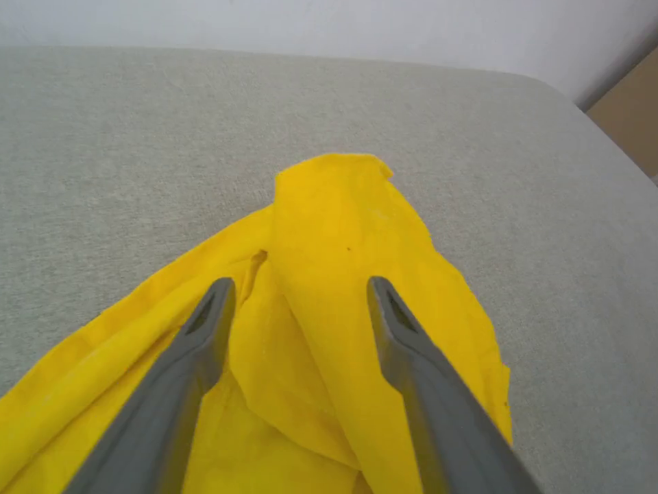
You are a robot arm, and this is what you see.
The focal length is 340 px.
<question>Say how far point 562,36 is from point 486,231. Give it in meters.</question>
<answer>0.657 m.</answer>
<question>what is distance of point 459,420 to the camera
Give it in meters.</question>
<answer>0.062 m.</answer>
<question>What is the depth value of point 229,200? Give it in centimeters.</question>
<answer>21.4 cm.</answer>
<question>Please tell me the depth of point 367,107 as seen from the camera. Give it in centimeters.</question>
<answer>33.9 cm.</answer>
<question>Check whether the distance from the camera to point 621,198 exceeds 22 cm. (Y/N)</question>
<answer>Y.</answer>
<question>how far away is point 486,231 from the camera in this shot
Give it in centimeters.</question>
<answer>29.0 cm.</answer>
